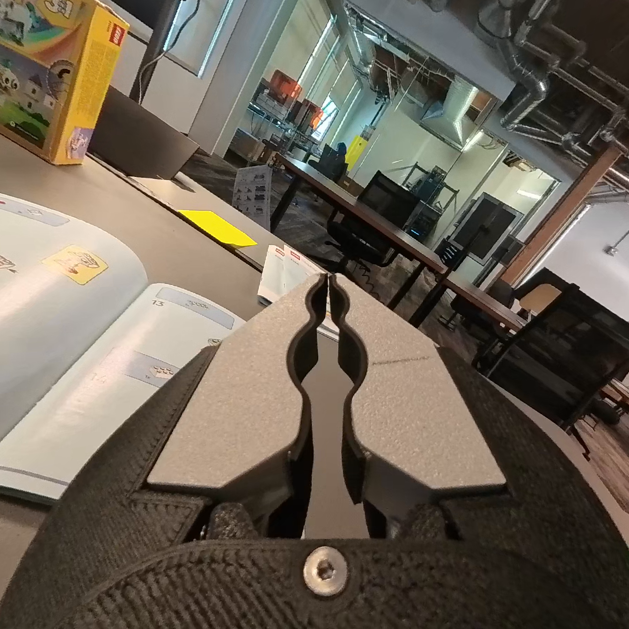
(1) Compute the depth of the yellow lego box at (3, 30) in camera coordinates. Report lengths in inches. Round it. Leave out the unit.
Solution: 13
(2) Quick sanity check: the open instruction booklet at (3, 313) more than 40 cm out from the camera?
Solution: No.
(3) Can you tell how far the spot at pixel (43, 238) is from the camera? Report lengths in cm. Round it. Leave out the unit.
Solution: 22
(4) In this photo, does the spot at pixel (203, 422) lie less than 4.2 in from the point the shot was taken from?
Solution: Yes.
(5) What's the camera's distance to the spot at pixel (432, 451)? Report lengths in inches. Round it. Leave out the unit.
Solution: 3
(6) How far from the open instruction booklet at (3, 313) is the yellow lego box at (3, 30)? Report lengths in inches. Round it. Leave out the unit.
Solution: 12
